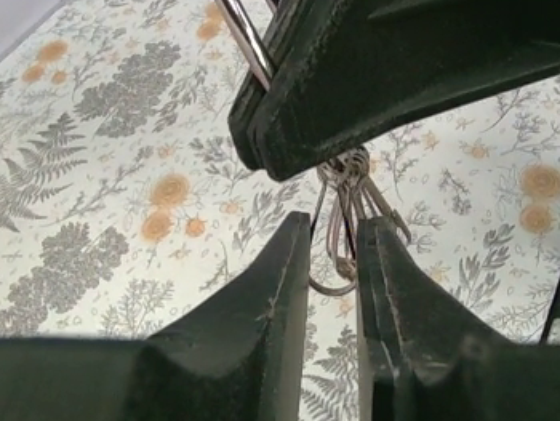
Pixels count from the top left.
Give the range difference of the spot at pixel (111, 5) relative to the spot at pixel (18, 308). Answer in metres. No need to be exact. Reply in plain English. The spot at pixel (111, 5) is farther by 0.24 metres.
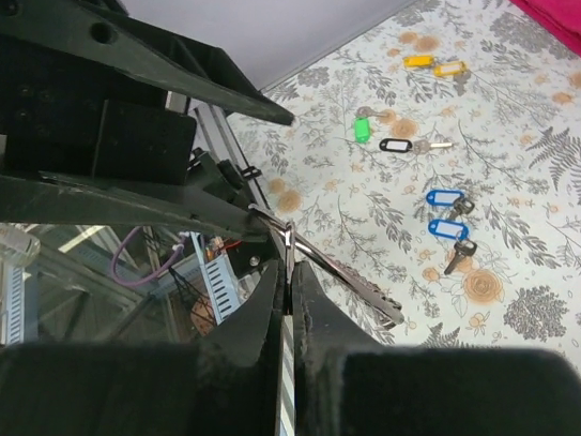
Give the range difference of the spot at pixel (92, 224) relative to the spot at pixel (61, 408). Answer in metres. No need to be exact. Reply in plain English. The spot at pixel (92, 224) is farther by 0.15 metres.
